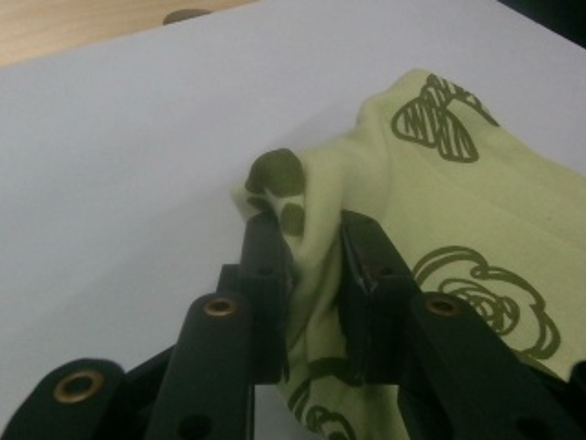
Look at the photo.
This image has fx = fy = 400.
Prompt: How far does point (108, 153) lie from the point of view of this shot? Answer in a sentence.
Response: As far as I can tell, point (108, 153) is 16.0cm from the camera.

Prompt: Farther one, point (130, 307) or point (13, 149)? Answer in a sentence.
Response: Checking point (130, 307) against point (13, 149), the farther from the camera turns out to be point (13, 149).

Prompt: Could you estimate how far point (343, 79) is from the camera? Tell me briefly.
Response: The z-distance from the camera to point (343, 79) is 23.2cm.

